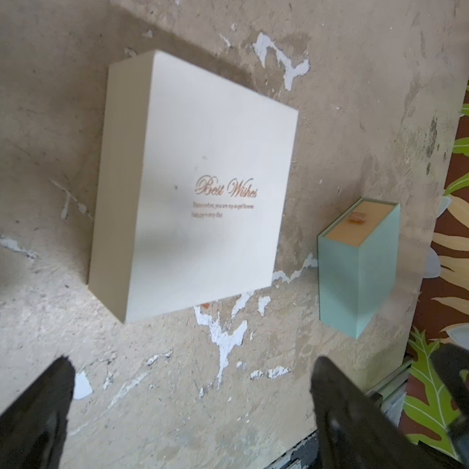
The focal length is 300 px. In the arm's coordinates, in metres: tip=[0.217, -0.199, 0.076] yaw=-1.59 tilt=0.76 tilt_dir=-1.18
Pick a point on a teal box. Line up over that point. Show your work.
Teal box: pixel (358, 249)
Going straight down, the gripper lands at: (103, 297)
Gap right in the image ≈ 0.198 m
Gap up in the image ≈ -0.012 m, ignoring height (the point only appears above the landing spot because of the viewpoint)
Image right, in the arm's axes = (cos(yaw), sin(yaw)) = (cos(-1.59), sin(-1.59)) = (-0.019, -1.000)
Image up, in the arm's axes = (-sin(yaw), cos(yaw)) = (1.000, -0.019)
Move = gap right · image right + gap up · image up = 0.198 · (-0.019, -1.000) + (-0.012) · (1.000, -0.019) = (-0.016, -0.198) m
New position = tip + move = (0.217, -0.199) + (-0.016, -0.198) = (0.201, -0.397) m
Length of the move = √((-0.016)² + (-0.198)²) = 0.199 m
Lined up to begin with (within 0.02 m)? 0.199 ≥ 0.02, so no
